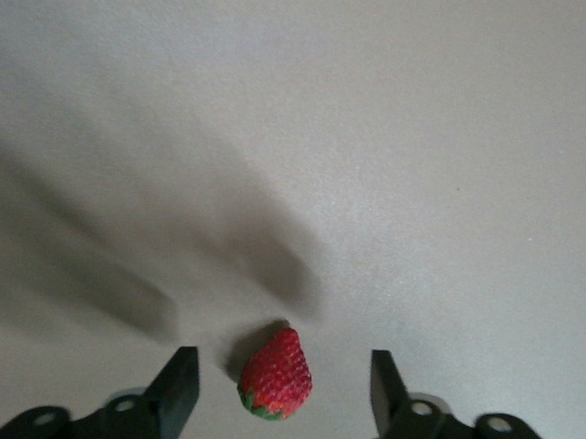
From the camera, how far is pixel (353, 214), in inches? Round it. Around 7 inches.
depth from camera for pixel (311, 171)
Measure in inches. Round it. Around 6 inches.
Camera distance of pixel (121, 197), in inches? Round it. Around 6 inches.
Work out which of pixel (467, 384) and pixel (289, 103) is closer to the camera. Pixel (289, 103).
